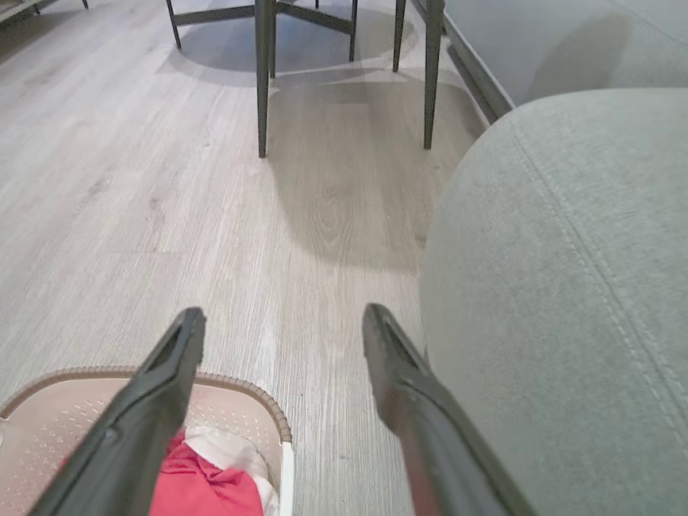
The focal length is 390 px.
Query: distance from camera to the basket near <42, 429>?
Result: 367 mm
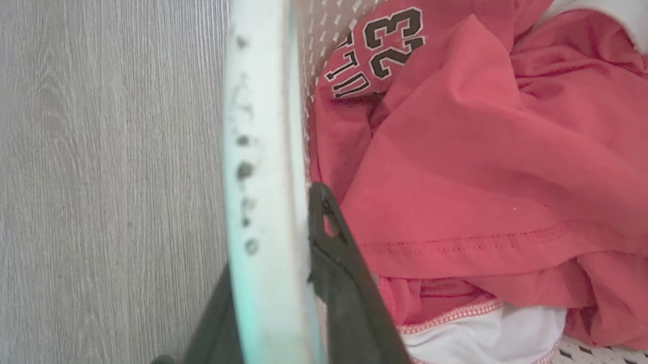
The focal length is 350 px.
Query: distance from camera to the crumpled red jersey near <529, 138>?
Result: 128 mm
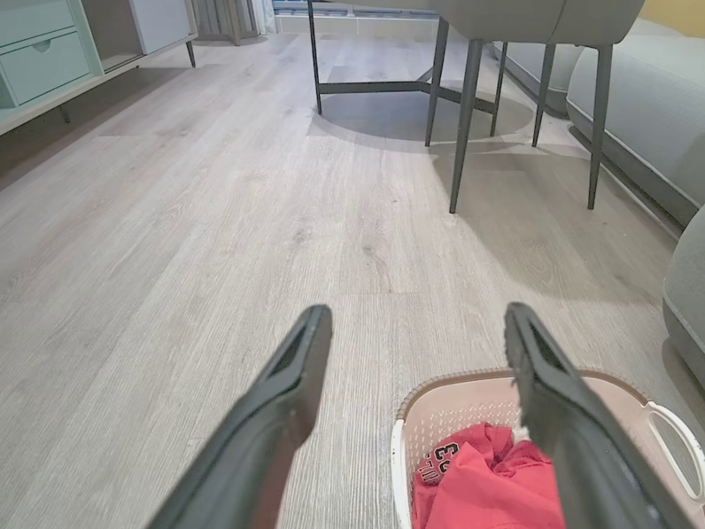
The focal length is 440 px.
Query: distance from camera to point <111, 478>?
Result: 612 mm
